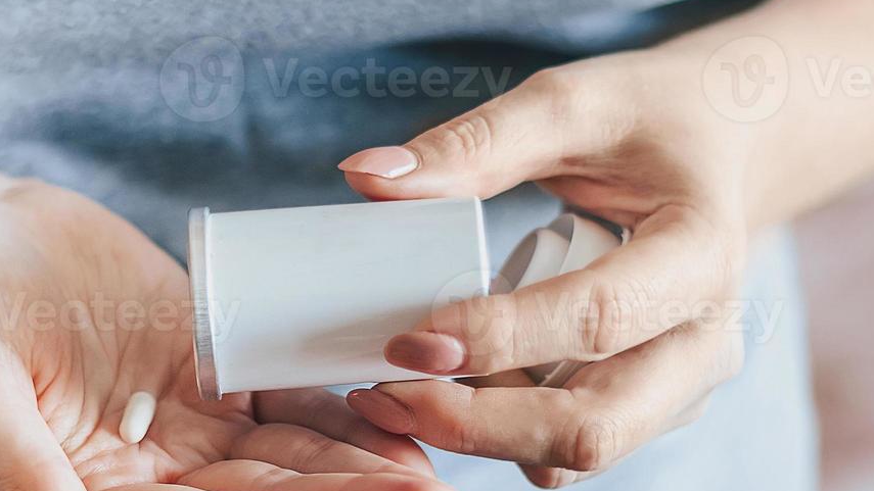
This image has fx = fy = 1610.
Report the longest visible dimension of the white pill bottle. (in mm) Number only. Answer: 83
Need depth of the white pill bottle from the camera. (in mm) Number only. Answer: 311
